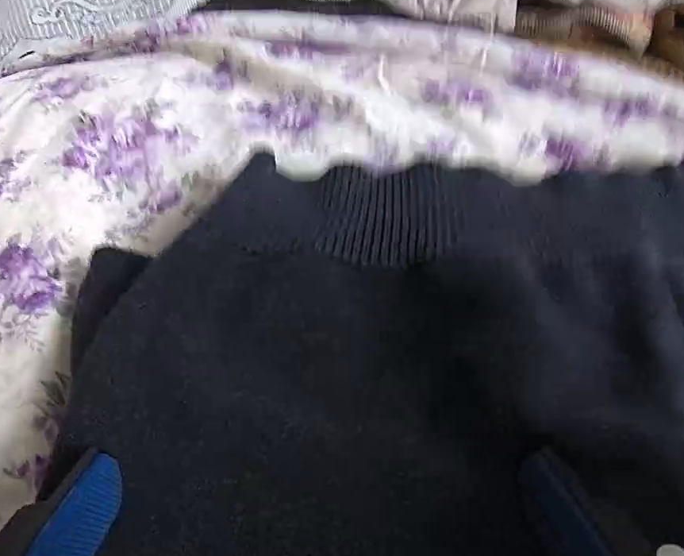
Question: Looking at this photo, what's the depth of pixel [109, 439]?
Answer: 11.4cm

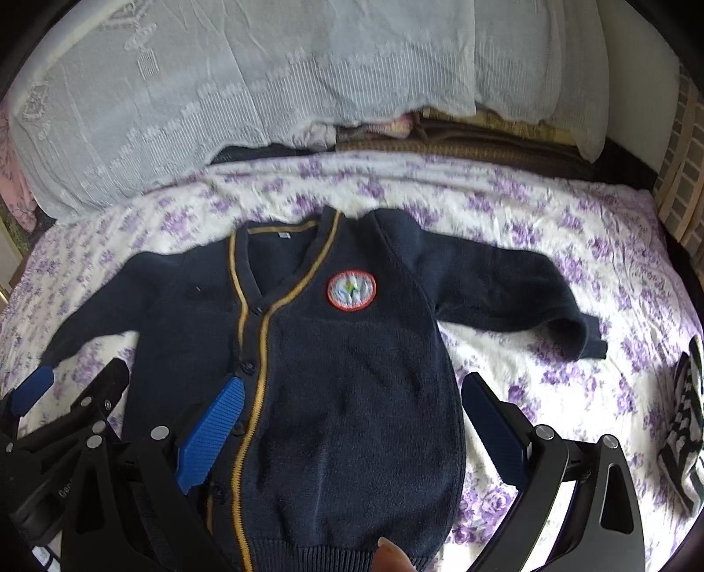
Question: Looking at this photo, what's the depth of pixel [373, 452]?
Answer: 17.9cm

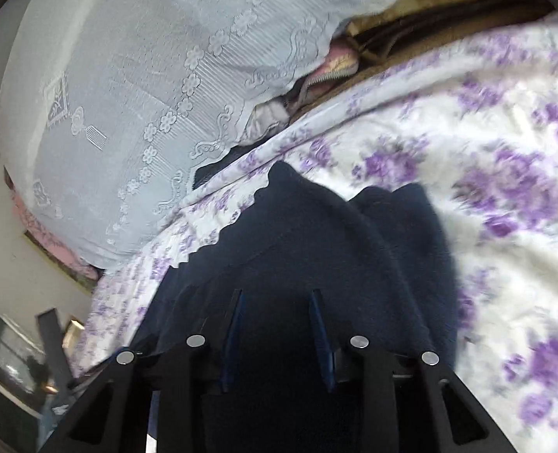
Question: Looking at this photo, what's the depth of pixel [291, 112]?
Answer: 41.2cm

